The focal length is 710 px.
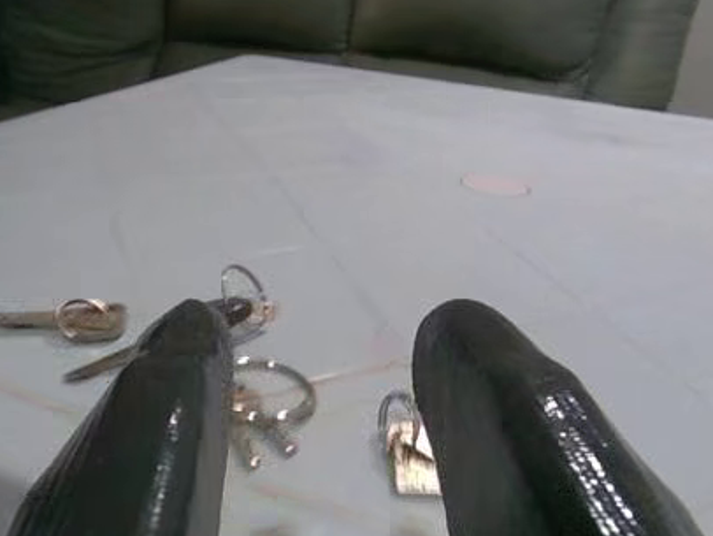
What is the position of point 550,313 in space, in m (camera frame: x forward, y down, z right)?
(0.357, 0.022, 0.092)

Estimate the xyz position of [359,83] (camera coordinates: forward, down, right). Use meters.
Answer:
(0.855, -0.216, 0.001)

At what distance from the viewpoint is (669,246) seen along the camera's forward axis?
46.3 cm

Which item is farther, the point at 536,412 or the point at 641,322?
the point at 641,322

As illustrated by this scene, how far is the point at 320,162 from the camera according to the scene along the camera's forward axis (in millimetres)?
547

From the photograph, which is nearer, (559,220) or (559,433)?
(559,433)

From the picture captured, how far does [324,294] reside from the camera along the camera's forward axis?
1.132 feet

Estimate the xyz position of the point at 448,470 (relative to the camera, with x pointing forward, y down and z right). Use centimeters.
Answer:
(9.4, 2.6, 1.2)

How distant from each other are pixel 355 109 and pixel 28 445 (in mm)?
577

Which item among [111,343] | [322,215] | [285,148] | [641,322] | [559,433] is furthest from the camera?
[285,148]

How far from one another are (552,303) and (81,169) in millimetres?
316

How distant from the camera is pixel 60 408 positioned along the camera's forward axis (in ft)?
0.804

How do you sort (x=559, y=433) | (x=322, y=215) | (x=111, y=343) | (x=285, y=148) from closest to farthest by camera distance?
1. (x=559, y=433)
2. (x=111, y=343)
3. (x=322, y=215)
4. (x=285, y=148)

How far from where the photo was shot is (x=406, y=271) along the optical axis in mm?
380

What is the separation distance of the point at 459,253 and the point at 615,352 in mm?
109

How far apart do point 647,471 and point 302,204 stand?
15.72 inches

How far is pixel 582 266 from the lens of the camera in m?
0.417

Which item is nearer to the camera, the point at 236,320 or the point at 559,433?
the point at 559,433

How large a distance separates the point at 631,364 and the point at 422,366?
0.241 m

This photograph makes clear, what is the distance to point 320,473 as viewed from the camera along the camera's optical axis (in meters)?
0.235

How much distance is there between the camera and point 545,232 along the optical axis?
0.458 m

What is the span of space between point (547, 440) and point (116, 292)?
0.284m

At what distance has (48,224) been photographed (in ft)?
1.265
